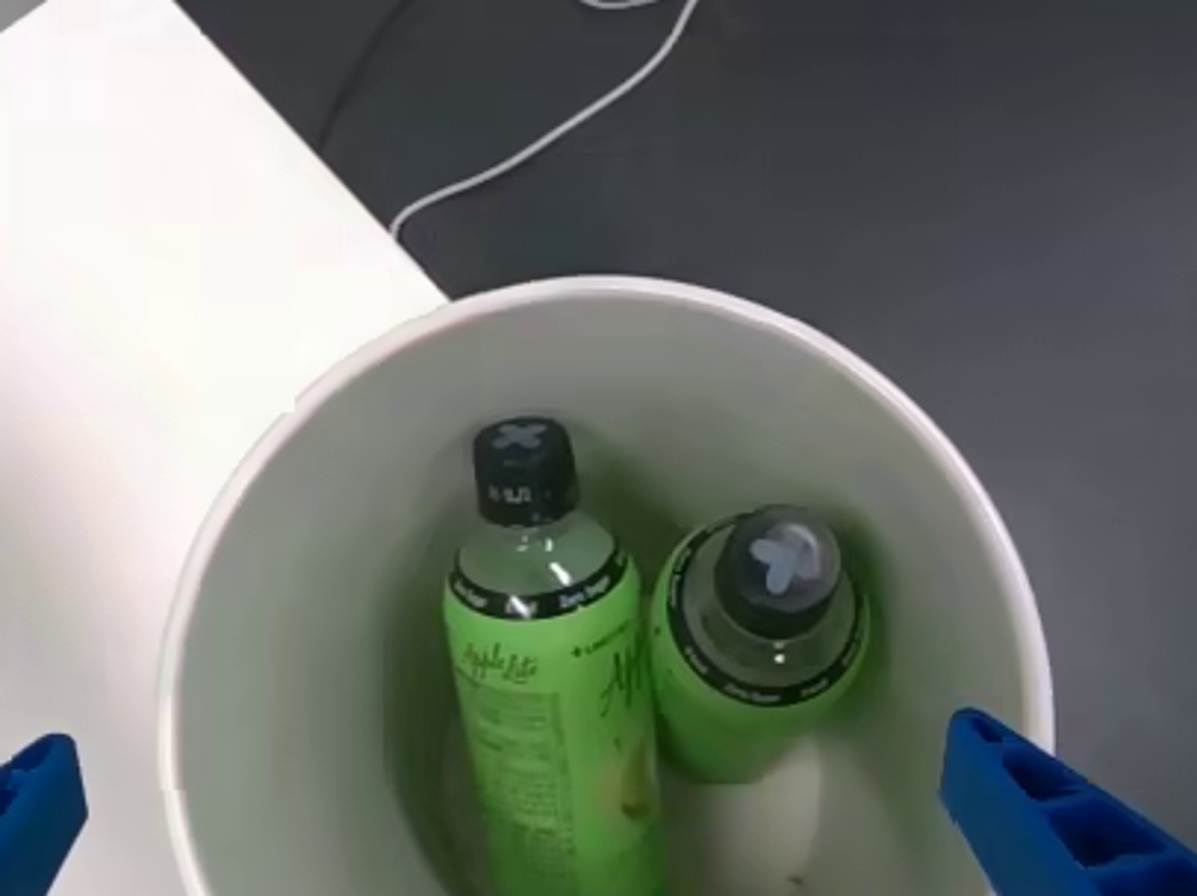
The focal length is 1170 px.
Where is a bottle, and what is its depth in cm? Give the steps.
Location: (541, 711)
Edge pixels: (461, 713), (649, 694)
Size in pixels = sqrt((649 - 461)**2 + (713 - 694)**2) = 189 px
True size ~ 6.1 cm
Distance = focal length * true size / size in pixels = 1170 * 6.1 / 189 = 37.8 cm
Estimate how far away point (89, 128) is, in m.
0.659
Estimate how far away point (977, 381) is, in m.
1.282
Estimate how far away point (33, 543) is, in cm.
56.0
